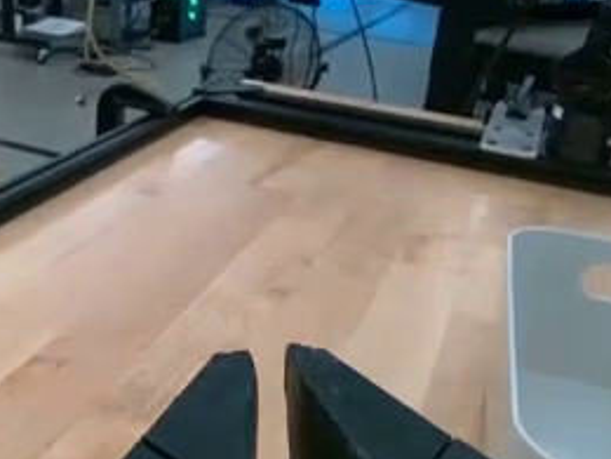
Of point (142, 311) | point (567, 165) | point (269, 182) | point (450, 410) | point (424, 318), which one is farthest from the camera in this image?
point (567, 165)

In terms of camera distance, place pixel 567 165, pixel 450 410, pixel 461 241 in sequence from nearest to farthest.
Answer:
pixel 450 410, pixel 461 241, pixel 567 165

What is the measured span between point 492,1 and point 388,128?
413mm

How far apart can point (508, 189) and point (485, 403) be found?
340mm

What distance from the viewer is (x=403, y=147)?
2.462 ft

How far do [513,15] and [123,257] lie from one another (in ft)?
2.479

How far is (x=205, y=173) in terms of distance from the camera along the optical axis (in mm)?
650

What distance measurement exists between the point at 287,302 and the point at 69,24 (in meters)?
4.135

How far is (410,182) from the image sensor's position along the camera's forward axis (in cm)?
68.1

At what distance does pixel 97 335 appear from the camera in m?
0.403

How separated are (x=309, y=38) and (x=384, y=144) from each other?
9.448ft

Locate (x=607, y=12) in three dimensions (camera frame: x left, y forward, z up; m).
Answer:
(-0.241, 0.659, 0.176)

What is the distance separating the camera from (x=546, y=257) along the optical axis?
43.1 centimetres

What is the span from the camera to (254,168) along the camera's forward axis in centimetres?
66.9

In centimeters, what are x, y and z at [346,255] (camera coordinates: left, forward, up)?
(-2.6, 53.8, -1.8)

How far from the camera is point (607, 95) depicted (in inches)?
27.11

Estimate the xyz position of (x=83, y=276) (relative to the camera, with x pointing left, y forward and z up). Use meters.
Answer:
(0.139, 0.460, -0.029)

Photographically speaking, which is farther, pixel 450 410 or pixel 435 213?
pixel 435 213

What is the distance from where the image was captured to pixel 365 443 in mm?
76

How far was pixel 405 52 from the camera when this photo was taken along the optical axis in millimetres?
3712

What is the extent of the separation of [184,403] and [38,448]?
269 millimetres

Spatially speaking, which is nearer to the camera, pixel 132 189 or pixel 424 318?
pixel 424 318

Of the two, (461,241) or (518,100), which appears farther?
(518,100)
